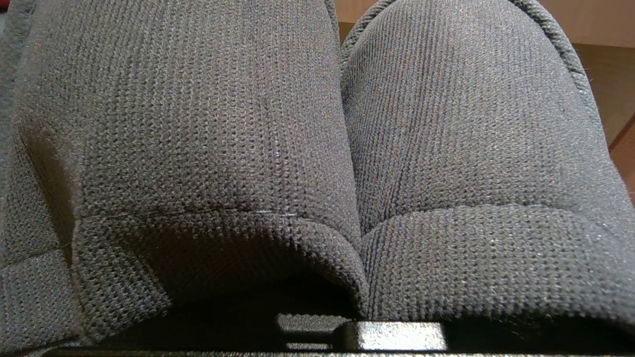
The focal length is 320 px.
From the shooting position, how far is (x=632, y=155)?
31.57 inches
